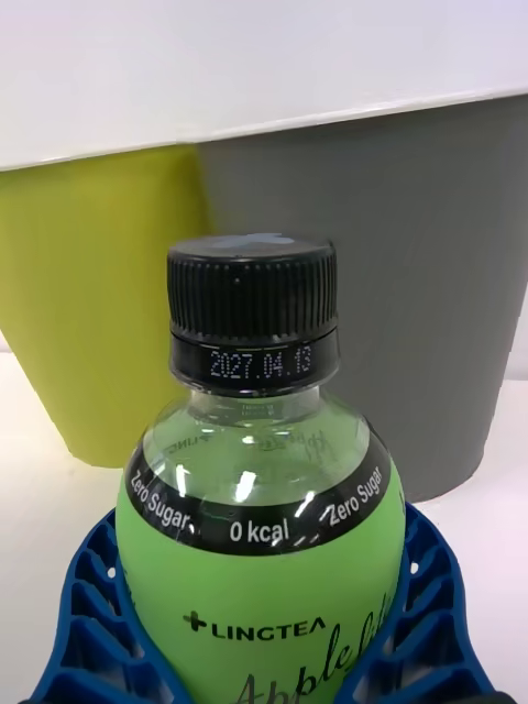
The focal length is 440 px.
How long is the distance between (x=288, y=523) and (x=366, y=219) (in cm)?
14.2

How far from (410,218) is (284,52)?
22.6cm

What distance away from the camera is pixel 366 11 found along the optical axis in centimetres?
29.4

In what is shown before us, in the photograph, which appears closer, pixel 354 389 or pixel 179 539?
pixel 179 539

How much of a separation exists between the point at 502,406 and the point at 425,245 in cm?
23.2

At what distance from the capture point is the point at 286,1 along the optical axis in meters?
0.306

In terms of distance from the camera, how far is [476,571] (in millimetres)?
233

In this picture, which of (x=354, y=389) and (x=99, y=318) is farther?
(x=99, y=318)

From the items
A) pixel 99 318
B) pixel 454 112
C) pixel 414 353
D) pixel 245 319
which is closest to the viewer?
pixel 245 319

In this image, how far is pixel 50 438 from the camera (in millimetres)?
404

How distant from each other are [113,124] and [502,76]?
12.48 inches

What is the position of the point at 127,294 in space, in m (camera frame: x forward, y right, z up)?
(0.279, -0.085, 0.039)

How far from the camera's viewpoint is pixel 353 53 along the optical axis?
1.010 feet

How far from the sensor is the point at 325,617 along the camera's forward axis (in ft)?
0.264

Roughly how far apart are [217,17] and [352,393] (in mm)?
303

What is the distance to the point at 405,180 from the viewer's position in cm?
17.2

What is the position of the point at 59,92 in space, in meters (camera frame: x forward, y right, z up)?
(0.396, -0.185, 0.243)

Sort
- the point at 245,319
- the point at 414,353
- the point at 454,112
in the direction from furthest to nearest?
the point at 414,353 > the point at 454,112 > the point at 245,319

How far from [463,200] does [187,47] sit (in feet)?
0.928

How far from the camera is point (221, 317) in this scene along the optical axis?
79mm

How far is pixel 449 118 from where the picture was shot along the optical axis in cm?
15.8

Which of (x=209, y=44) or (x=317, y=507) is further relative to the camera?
(x=209, y=44)

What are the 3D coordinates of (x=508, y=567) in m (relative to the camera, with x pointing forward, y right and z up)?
(0.233, 0.136, -0.116)
